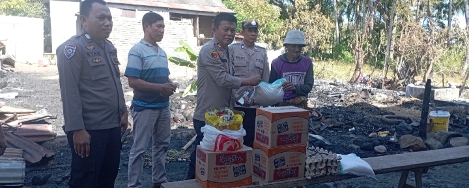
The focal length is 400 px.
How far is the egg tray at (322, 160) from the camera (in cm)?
341.0
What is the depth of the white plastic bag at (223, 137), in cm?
295.7
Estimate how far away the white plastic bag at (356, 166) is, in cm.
361.3
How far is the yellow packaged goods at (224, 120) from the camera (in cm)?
301.4
